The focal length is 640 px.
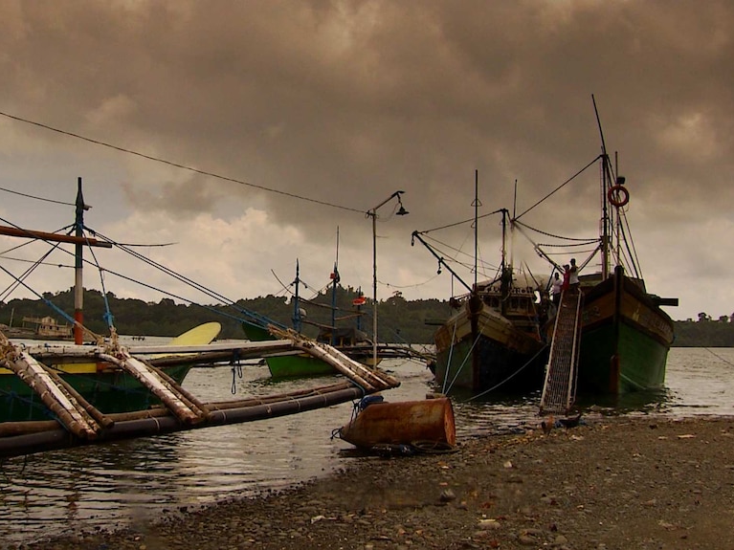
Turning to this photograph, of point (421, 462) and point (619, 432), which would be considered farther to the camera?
point (619, 432)

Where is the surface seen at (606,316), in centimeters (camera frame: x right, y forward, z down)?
(1073, 2876, 185)

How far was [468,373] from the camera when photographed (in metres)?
34.7

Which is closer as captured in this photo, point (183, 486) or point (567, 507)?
point (567, 507)

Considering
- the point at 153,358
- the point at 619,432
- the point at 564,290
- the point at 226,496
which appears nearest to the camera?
the point at 226,496

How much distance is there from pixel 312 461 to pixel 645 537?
29.4 feet

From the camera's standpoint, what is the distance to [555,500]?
33.0 ft

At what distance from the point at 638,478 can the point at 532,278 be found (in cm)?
3186

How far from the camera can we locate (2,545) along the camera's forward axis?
30.9ft

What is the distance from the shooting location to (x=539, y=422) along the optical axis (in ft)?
73.0

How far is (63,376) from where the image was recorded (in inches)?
691

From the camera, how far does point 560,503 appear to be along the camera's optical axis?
992 cm

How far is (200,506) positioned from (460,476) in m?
4.83

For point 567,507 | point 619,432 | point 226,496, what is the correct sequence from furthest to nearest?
point 619,432
point 226,496
point 567,507

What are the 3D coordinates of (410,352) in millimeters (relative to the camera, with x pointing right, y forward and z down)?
(3837, 57025, 6920)

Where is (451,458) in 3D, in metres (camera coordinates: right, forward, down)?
(1.85, 14.07, 4.04)

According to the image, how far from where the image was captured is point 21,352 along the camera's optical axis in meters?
11.5

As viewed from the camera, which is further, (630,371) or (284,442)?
(630,371)

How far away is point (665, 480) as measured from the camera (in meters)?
11.3

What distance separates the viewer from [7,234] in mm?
19754

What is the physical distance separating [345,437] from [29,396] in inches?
332

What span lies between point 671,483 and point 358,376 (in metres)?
7.37

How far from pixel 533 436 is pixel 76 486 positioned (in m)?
11.2
